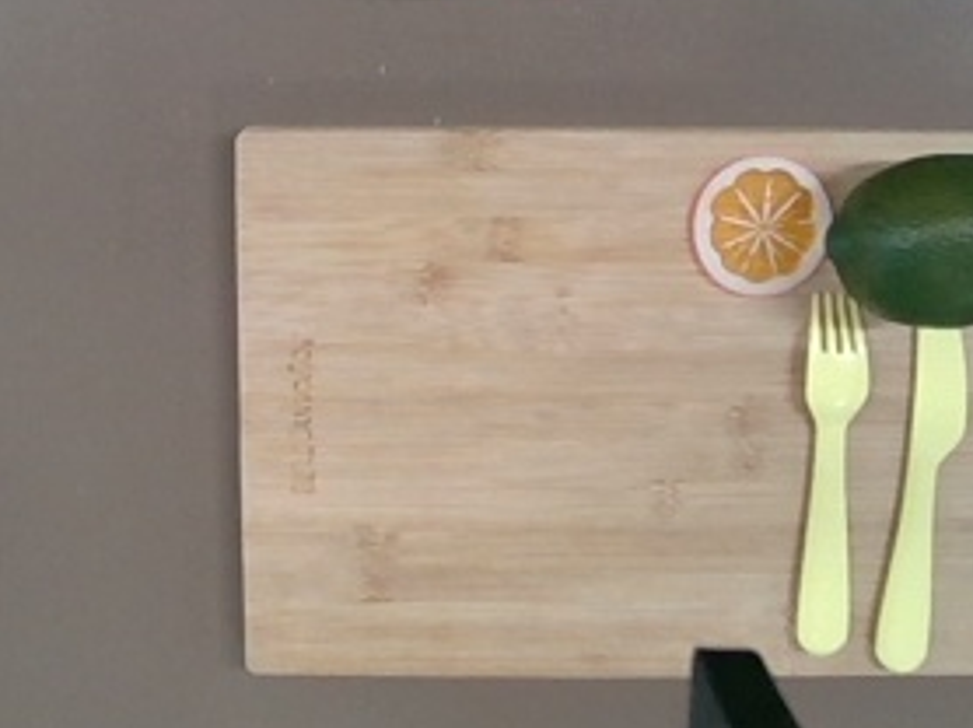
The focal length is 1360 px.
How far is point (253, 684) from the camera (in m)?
0.603
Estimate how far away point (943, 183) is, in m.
0.503
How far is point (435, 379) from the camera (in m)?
0.567
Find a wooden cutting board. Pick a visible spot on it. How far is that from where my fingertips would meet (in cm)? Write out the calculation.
Where the fingertips would meet: pixel (304, 680), depth ≈ 16.4 cm
Wooden cutting board: pixel (526, 393), depth ≈ 56.7 cm
Forward = object depth − fingertip depth = 56.7 − 16.4 = 40.3 cm
Right of the fingertips ≈ 6.6 cm
Down from the fingertips ≈ 2.6 cm
Total distance = √(forward² + right² + down²) = √(40.3² + 6.6² + 2.6²) = 40.9 cm
